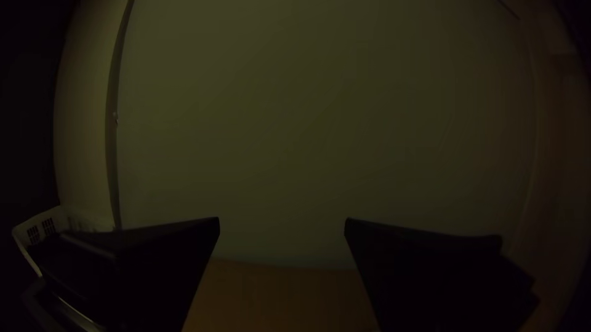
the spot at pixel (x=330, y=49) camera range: 46.5 centimeters
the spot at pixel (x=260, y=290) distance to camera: 46.8 centimeters
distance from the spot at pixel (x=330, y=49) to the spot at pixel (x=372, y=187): 37.7 centimeters
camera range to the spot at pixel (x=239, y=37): 47.2 centimeters
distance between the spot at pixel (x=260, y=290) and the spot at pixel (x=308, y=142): 39.2 centimeters
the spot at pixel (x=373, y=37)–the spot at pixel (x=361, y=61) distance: 8.7 centimeters
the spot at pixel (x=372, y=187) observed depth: 53.1 centimeters
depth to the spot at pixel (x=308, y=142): 51.7 centimeters
